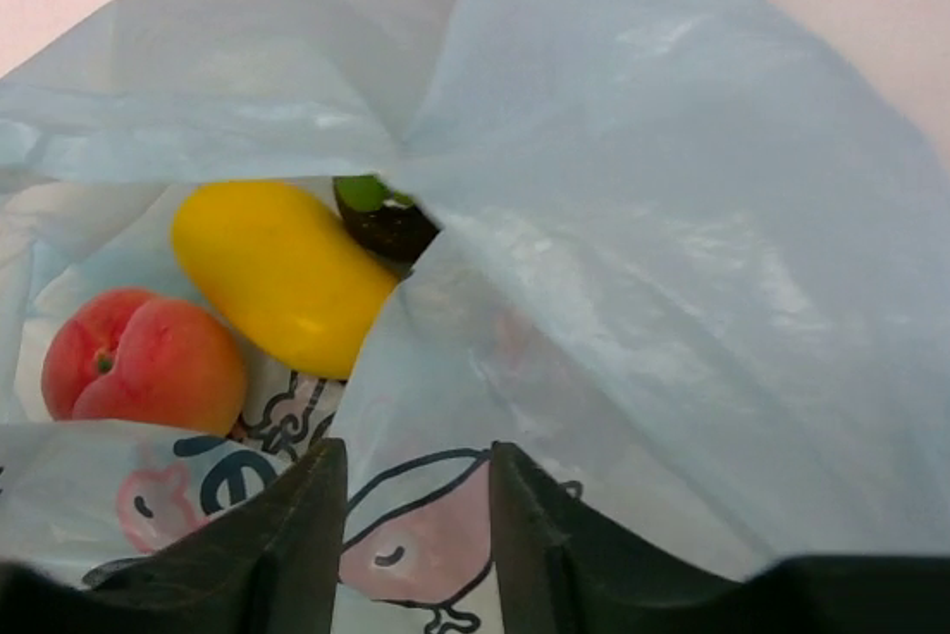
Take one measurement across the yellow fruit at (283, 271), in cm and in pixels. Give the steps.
Actual span ~ 6.2 cm
Edge pixels: (232, 323), (336, 219)
Apparent span = sqrt((336 - 232)**2 + (323 - 219)**2) = 147 px
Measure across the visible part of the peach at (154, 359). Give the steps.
Actual span ~ 7.9 cm
Edge pixels: (49, 349), (245, 368)
Apparent span = sqrt((245 - 49)**2 + (368 - 349)**2) = 197 px
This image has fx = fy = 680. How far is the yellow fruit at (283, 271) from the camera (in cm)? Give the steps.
Distance from the camera = focal length * actual span / apparent span = 680 * 6.2 / 147 = 28.7 cm
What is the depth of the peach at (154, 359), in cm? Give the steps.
Distance from the camera = focal length * actual span / apparent span = 680 * 7.9 / 197 = 27.3 cm
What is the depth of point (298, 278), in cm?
26.9
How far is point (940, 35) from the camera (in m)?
0.258
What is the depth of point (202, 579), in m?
0.074
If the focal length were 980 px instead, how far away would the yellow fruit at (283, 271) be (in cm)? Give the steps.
Distance from the camera = focal length * actual span / apparent span = 980 * 6.2 / 147 = 41.3 cm
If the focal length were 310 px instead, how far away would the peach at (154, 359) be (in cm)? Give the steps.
Distance from the camera = focal length * actual span / apparent span = 310 * 7.9 / 197 = 12.4 cm
